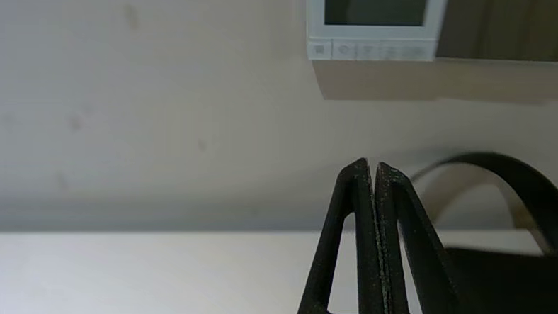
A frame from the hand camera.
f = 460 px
Using depth, how far is the spot at (556,172) from the spot at (154,6), in m? Leave out the unit.
0.361
What's the distance from my viewpoint to the spot at (527,142), in m? Leave out the unit.
0.374
Depth of the spot at (556,172) from the viewer, in m? Leave out the unit.
0.394
How far is the spot at (325,33) from where the picture was taken, in m? Leave out the unit.
0.309
Need the closer of the spot at (154,6) and the spot at (433,173) to the camera.
spot at (154,6)
What's the depth to the spot at (417,120), in m? Leave out the unit.
0.369
